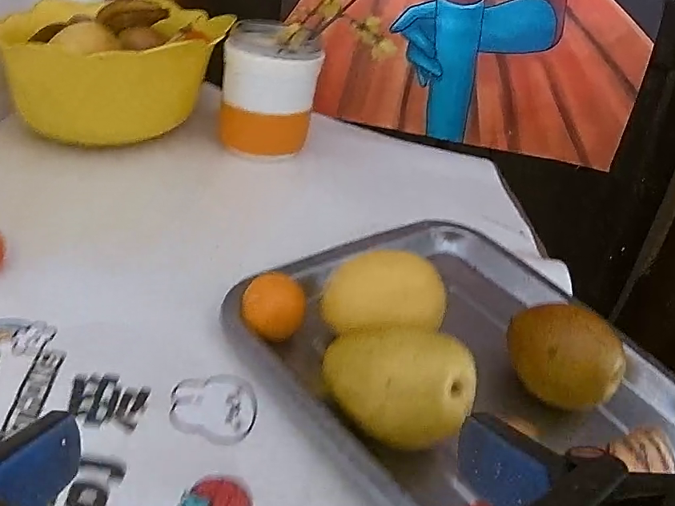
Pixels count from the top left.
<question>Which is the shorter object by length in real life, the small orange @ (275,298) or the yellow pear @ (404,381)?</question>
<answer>the small orange</answer>
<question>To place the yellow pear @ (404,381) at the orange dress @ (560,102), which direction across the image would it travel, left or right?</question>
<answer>right</answer>
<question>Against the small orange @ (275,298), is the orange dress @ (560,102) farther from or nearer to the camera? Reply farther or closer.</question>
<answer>farther</answer>
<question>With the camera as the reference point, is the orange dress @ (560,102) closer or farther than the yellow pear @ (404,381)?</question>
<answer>farther</answer>
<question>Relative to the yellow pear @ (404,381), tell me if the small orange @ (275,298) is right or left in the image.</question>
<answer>left</answer>
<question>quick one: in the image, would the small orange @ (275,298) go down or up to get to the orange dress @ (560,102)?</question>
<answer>up</answer>
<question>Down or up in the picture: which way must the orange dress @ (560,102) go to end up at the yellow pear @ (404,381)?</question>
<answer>down</answer>
